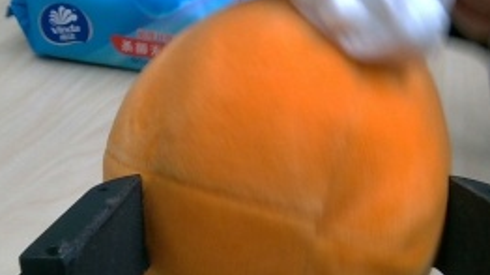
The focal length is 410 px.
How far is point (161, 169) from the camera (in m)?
0.086
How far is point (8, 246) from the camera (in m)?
0.186
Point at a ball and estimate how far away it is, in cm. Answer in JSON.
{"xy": [281, 201], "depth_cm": 7.8}
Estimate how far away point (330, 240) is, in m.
0.079
